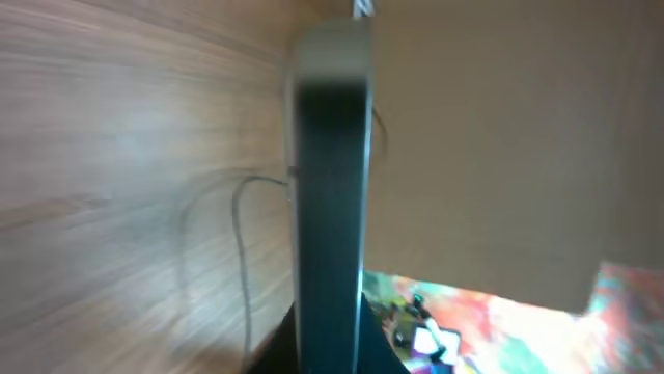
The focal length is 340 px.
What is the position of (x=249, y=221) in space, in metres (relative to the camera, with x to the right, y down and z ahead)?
(-0.123, 0.049, 0.498)

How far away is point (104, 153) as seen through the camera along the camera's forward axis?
280mm

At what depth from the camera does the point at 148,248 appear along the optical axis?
1.103 ft

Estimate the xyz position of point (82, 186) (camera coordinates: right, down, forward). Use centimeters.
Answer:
(-20.0, -0.1, 26.6)

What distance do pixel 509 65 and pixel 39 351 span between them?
941 millimetres

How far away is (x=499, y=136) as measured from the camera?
0.830 m

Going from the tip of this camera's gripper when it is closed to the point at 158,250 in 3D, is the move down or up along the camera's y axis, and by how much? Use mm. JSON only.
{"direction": "down", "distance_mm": 31}

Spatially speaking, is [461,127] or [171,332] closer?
[171,332]

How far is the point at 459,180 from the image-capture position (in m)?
0.880

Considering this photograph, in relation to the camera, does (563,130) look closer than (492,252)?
Yes

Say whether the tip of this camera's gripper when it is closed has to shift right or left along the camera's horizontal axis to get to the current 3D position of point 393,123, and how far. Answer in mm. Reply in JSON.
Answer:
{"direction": "right", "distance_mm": 168}

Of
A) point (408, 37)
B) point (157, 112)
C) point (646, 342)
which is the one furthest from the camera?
point (646, 342)

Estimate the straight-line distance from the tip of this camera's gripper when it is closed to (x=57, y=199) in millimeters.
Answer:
259

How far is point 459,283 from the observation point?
37.13 inches

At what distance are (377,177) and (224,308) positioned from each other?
596mm

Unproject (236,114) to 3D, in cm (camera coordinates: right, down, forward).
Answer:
(-12.5, -9.5, 43.5)

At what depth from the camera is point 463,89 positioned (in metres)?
0.840

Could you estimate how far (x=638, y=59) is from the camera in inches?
28.31

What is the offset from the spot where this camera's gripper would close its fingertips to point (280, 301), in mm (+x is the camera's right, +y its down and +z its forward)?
(-98, 182, 543)

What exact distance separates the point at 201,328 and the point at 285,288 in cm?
23.7

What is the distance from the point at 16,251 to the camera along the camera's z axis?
0.231m

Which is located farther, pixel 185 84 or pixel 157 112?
pixel 185 84

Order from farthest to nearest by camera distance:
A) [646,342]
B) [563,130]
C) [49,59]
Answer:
[646,342] > [563,130] > [49,59]

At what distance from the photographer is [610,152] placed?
0.766m

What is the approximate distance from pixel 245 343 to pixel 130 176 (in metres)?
0.355

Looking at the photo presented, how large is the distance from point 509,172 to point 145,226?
2.659 ft

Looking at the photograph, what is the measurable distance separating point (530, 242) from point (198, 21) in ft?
2.870
